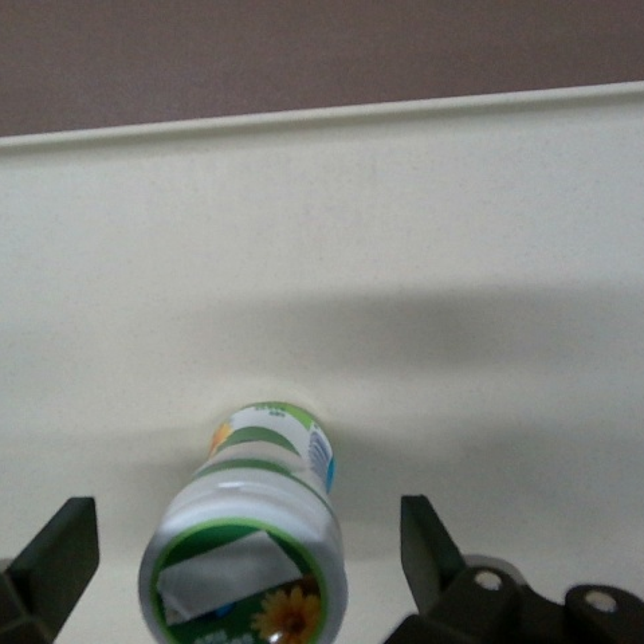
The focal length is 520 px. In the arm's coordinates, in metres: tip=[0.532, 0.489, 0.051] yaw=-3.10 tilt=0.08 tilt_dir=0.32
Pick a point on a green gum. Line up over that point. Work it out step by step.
Green gum: at (246, 549)
Spot straight below the gripper: (251, 500)
Offset right in the picture: about 0.004 m
Offset up in the picture: about 0.004 m
Picture right, in the arm's axes = (cos(yaw), sin(yaw)) = (cos(-3.10), sin(-3.10)) = (-0.999, -0.042)
Picture up, in the arm's axes = (-sin(yaw), cos(yaw)) = (0.042, -0.999)
Move = offset right * picture right + offset up * picture up = 0.004 * (-0.999, -0.042) + 0.004 * (0.042, -0.999) = (-0.004, -0.004) m
Goal = tip + move = (0.532, 0.489) + (-0.004, -0.004) = (0.528, 0.485) m
Length of the move = sqrt((-0.004)^2 + (-0.004)^2) = 0.006 m
Lined up to begin with (within 0.02 m)? 0.006 < 0.02, so yes
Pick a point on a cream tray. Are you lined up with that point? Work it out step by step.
Cream tray: at (452, 269)
Spot straight below the gripper: (251, 500)
Offset right in the picture: about 0.071 m
Offset up in the picture: about 0.064 m
Picture right, in the arm's axes = (cos(yaw), sin(yaw)) = (cos(-3.10), sin(-3.10)) = (-0.999, -0.042)
Picture up, in the arm's axes = (-sin(yaw), cos(yaw)) = (0.042, -0.999)
Move = offset right * picture right + offset up * picture up = 0.071 * (-0.999, -0.042) + 0.064 * (0.042, -0.999) = (-0.068, -0.067) m
Goal = tip + move = (0.532, 0.489) + (-0.068, -0.067) = (0.464, 0.422) m
Length of the move = sqrt((-0.068)^2 + (-0.067)^2) = 0.095 m
Lined up (within 0.02 m)? 0.095 >= 0.02, so no
